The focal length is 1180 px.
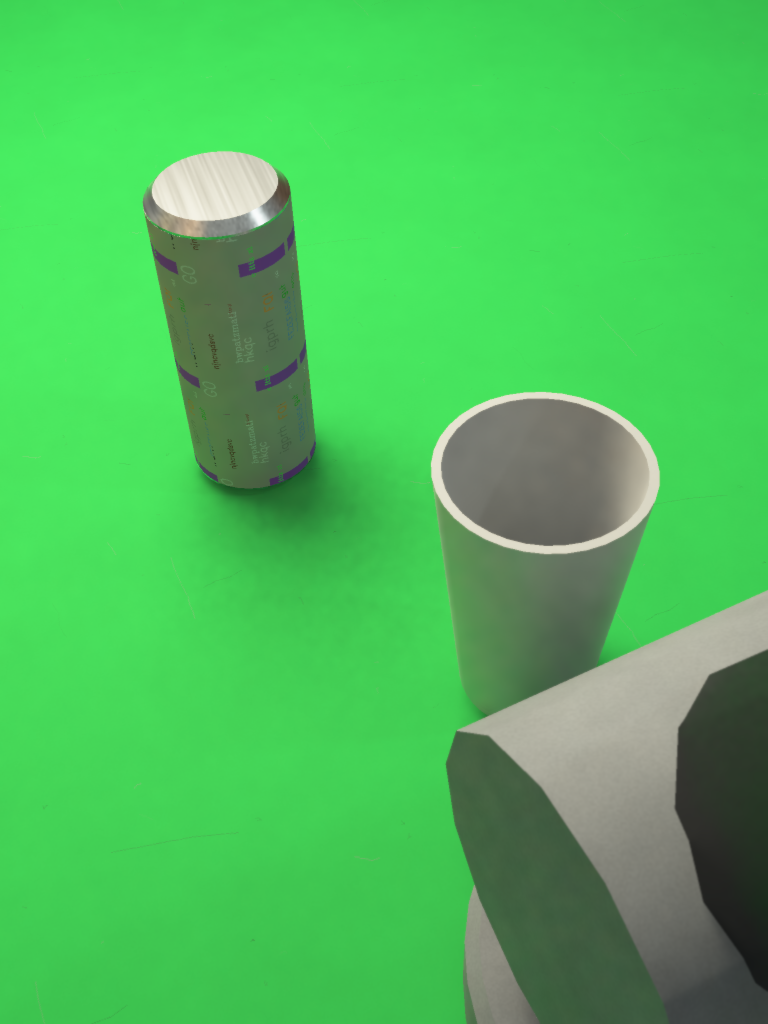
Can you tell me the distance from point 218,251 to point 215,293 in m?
0.018

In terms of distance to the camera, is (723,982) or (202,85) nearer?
(723,982)

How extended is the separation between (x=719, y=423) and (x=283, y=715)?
0.237 meters

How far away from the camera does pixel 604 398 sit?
53.7cm

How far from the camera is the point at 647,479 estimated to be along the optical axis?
0.358 metres

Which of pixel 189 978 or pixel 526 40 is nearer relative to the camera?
pixel 189 978

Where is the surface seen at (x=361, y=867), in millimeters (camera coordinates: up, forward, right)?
(-116, 387, -7)

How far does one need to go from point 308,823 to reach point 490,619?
0.315 feet

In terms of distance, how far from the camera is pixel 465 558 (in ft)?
1.171

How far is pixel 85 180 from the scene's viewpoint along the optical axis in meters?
0.675

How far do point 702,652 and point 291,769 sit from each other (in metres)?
0.188

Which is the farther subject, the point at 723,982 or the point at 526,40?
the point at 526,40

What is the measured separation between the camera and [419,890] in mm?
381

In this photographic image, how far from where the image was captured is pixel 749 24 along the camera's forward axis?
2.558ft

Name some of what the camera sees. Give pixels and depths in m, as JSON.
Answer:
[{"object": "cup", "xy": [543, 499], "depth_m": 0.408}]

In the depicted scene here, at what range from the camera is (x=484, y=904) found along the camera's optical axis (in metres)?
0.313

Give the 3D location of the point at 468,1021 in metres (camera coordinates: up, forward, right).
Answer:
(-0.148, 0.343, 0.025)

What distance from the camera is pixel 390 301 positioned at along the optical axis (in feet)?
1.938
